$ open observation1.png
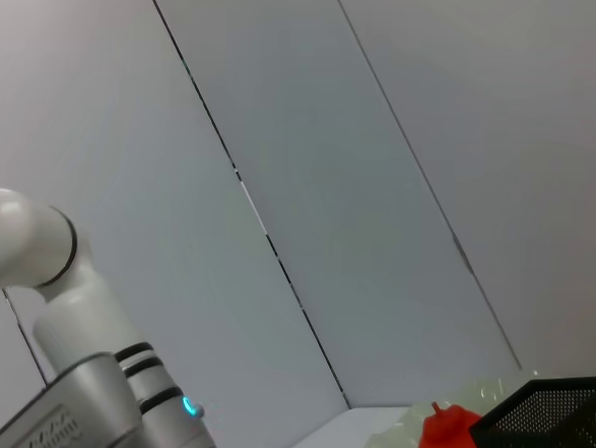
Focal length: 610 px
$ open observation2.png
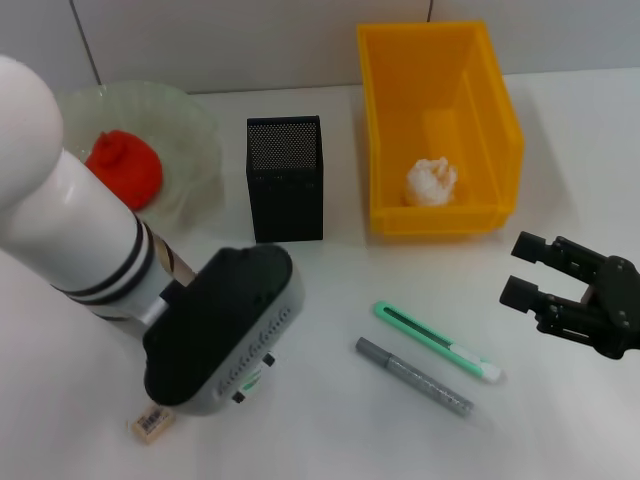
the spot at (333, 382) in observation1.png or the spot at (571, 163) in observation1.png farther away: spot at (333, 382) in observation1.png
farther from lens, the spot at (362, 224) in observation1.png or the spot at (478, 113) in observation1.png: spot at (362, 224) in observation1.png
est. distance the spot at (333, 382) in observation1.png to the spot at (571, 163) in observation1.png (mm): 610
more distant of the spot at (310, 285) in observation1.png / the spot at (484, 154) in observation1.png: spot at (310, 285) in observation1.png
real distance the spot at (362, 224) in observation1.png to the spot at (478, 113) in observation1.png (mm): 259
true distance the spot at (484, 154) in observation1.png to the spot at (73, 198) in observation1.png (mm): 607
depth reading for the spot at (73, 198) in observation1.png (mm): 927
